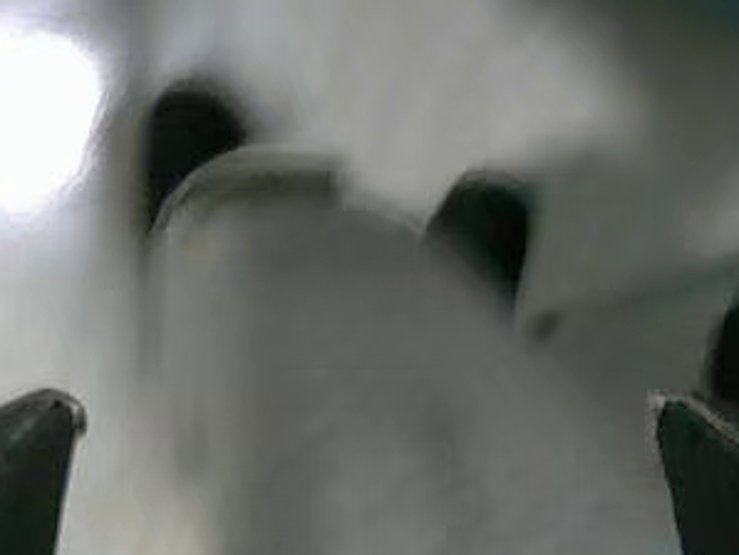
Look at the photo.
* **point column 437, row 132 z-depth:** 0.643 meters
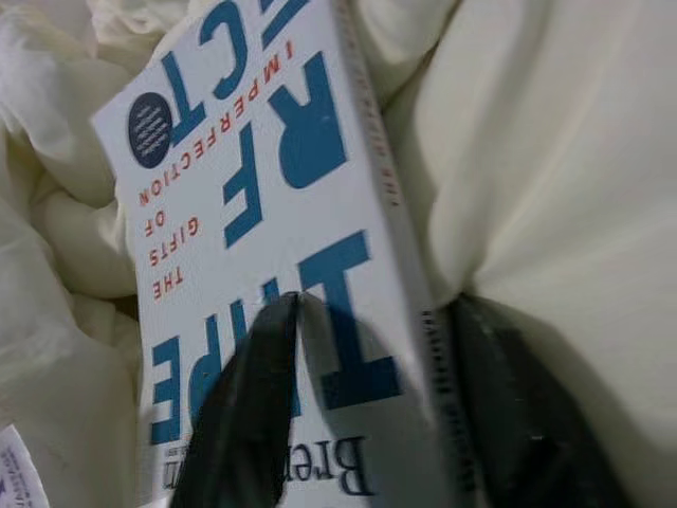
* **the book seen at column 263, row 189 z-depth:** 0.130 meters
